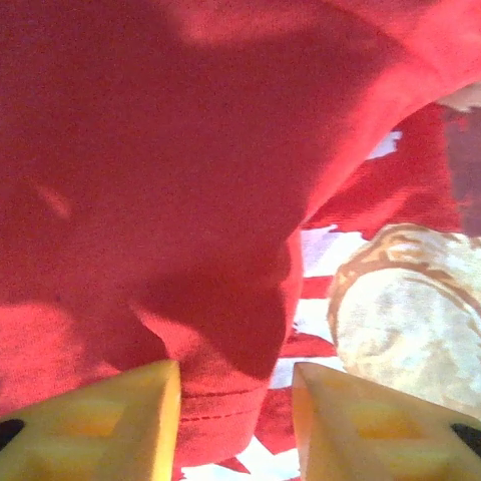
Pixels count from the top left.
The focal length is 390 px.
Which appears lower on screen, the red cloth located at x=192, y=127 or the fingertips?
In the frame, the fingertips appear lower than the red cloth located at x=192, y=127.
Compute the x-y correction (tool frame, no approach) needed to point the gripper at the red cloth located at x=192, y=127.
It needs 0.010 metres left and 0.055 metres up.
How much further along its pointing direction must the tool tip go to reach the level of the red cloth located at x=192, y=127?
Still 0.024 metres.
